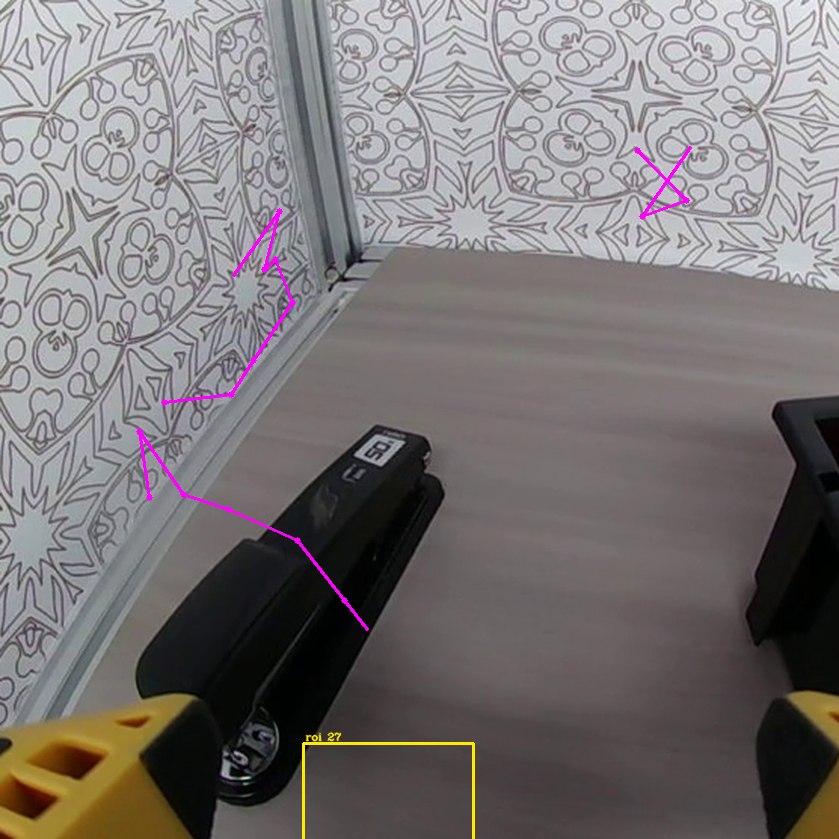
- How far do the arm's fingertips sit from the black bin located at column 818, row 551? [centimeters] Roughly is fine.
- 12 centimeters.
